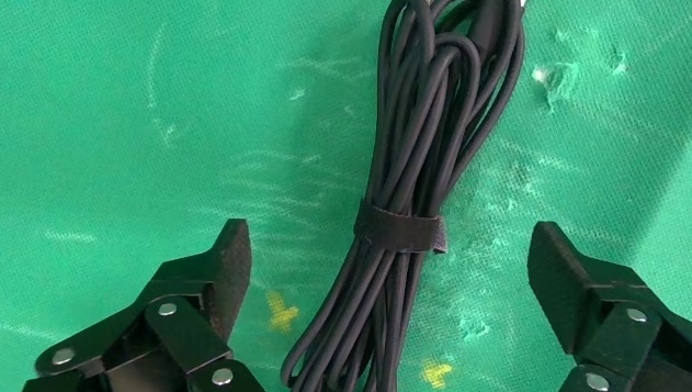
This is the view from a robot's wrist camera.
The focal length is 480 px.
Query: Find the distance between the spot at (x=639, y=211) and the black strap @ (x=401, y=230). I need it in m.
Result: 0.095 meters
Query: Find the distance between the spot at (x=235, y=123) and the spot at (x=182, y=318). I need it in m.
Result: 0.087 meters
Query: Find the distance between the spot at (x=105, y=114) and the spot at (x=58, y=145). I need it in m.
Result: 0.022 meters
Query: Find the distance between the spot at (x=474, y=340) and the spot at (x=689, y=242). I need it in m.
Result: 0.089 meters
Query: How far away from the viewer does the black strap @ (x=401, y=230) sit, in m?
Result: 0.150 meters
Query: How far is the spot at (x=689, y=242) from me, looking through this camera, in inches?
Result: 6.8 inches
